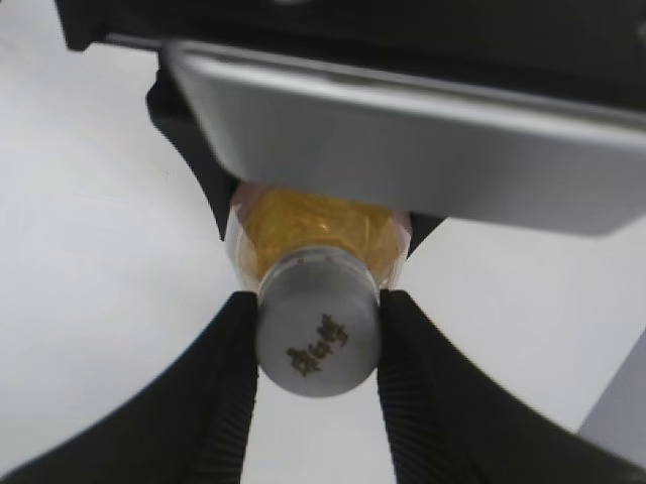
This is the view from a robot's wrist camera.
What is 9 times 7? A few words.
It is 63
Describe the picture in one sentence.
Two black gripper fingers are around an object with a round grey end and an amber part behind it, with a large silver-grey block above and a pale surface in the background.
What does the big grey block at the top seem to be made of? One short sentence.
It seems to be made of metal or smooth silver-coloured plastic.
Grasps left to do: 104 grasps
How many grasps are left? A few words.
104 grasps
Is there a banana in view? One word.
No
How far away from the viewer does the cap at pixel 318,330 sit (cm)?
10.2
